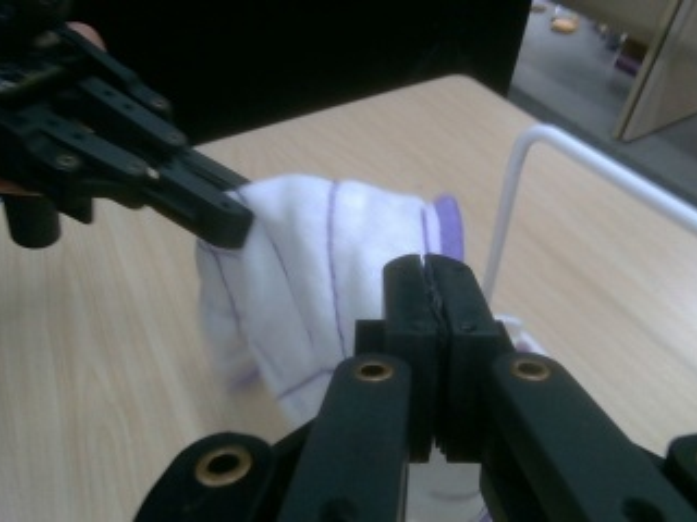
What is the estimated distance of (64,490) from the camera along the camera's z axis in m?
0.293

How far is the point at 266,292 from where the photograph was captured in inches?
8.00

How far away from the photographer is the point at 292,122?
22.52 inches

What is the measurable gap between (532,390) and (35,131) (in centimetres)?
19.4

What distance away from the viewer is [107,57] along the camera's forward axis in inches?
8.70

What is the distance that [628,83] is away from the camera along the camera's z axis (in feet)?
6.344

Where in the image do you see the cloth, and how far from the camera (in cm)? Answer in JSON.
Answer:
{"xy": [299, 262], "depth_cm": 19.3}

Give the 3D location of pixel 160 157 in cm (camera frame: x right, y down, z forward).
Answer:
(-8.2, -4.5, 21.2)

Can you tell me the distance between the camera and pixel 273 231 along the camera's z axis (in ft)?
0.646

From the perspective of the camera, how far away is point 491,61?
1.445 m

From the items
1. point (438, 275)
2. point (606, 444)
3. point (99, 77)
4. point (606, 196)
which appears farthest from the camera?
point (606, 196)

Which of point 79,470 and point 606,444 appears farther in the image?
point 79,470

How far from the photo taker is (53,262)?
42.3cm

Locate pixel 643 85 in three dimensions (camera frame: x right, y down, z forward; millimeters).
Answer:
(980, -583, 1500)

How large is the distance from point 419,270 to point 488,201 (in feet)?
1.284

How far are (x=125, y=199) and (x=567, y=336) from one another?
316mm

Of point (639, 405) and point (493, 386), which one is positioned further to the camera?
point (639, 405)

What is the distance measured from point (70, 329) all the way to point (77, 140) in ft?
0.775
